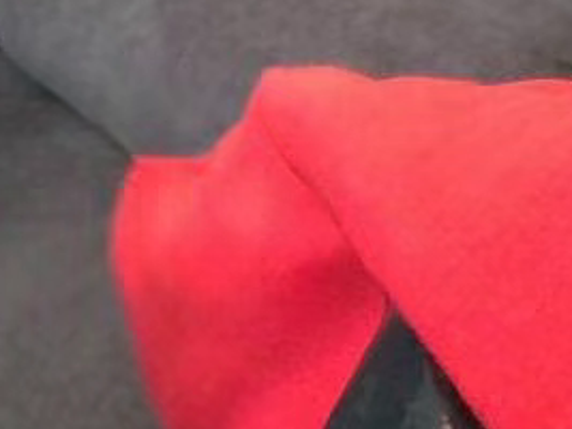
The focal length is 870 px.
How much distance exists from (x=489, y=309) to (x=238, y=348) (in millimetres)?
58

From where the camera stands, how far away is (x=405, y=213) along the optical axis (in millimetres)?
65

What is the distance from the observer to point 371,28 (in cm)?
43.8

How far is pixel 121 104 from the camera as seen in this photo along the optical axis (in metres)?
0.576

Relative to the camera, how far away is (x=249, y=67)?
1.562 ft

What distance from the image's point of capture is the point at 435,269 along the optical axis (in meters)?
0.061

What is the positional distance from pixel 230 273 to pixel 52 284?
43.1cm

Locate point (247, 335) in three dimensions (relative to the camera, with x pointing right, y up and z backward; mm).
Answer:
(-5, -15, -109)

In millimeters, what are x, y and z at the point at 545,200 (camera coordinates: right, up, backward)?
(18, 1, -59)

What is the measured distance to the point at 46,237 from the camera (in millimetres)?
555

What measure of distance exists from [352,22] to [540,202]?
0.399 meters

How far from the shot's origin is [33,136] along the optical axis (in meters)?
0.651

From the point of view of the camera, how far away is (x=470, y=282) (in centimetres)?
5.9

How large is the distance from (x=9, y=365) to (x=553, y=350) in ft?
1.550

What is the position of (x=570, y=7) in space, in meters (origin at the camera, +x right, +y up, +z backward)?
(0.137, 0.100, -0.414)

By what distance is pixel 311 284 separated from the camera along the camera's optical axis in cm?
9.9
